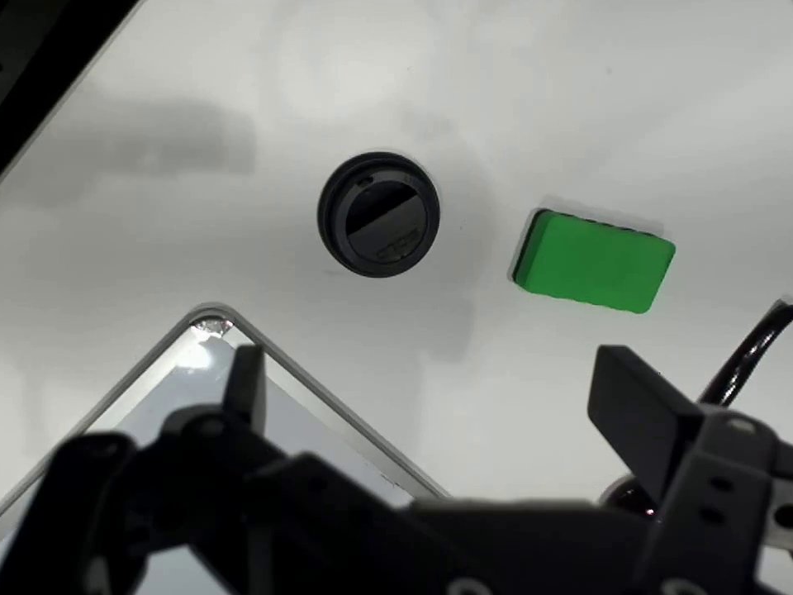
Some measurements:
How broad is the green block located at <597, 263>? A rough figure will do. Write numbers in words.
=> Fifty-five millimetres.
